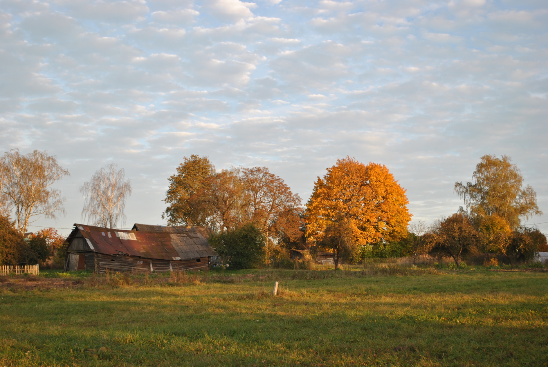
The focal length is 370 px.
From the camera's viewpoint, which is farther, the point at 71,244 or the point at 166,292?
the point at 71,244

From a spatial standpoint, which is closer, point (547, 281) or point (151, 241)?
point (547, 281)

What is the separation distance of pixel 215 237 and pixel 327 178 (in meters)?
15.6

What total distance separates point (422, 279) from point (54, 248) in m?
40.3

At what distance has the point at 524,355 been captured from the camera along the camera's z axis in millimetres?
6566

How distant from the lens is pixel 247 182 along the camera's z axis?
1822 inches

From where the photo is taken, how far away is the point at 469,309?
1085cm

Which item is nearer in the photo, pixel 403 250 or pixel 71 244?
pixel 71 244

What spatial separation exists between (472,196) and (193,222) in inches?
1412

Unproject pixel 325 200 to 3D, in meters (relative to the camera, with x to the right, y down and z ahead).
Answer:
(6.05, 2.02, 43.62)

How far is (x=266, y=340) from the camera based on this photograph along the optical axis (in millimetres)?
8359

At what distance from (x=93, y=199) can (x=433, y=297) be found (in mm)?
43480

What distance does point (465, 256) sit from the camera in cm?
3622

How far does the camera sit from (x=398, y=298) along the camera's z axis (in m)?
14.1

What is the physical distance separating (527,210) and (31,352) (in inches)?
1931

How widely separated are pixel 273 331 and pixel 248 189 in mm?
37440

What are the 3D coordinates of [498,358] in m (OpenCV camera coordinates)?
(3.96, 3.08, 6.54)

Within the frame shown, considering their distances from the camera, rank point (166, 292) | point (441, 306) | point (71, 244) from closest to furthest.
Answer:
point (441, 306)
point (166, 292)
point (71, 244)

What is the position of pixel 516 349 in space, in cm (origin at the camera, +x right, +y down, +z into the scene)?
(450, 308, 688)

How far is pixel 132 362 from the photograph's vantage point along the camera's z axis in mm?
7035

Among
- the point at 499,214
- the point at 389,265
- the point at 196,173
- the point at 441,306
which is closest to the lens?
the point at 441,306

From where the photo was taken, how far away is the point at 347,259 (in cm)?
3706

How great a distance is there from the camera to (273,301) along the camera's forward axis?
13914 mm
